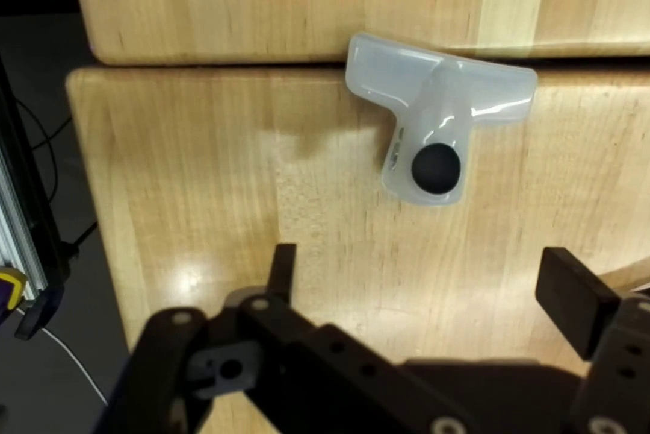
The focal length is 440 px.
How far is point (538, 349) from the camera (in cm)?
28.8
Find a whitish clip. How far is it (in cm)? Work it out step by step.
Pixel: (429, 108)
Endpoints: (413, 203), (445, 54)
Size in pixels = sqrt((445 - 413)**2 + (203 - 54)**2) = 152 px
True size ~ 6.5 cm
Distance from the camera = focal length * true size / size in pixels = 440 * 6.5 / 152 = 18.8 cm
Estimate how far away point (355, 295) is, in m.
0.264
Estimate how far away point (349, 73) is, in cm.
19.5
